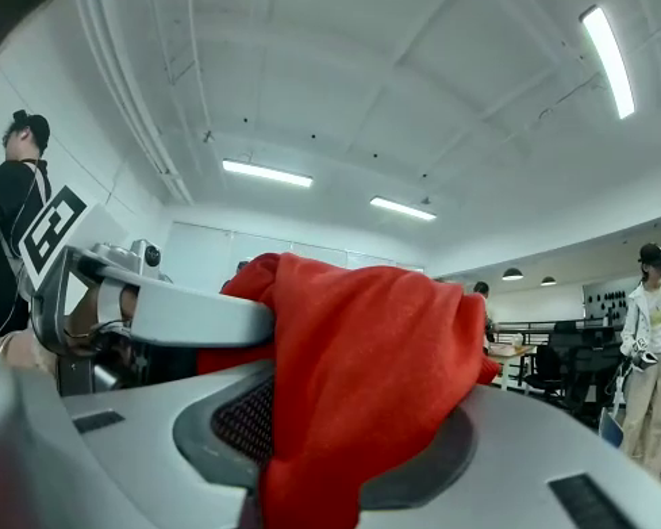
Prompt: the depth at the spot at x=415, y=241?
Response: Close to 194.8 inches.

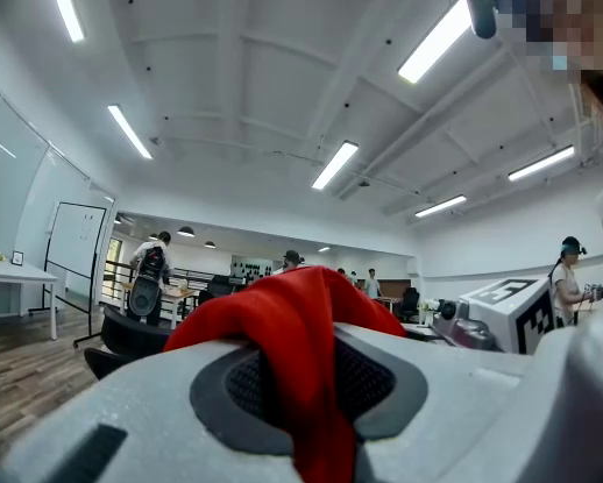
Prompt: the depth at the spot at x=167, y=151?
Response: Close to 130.6 inches.

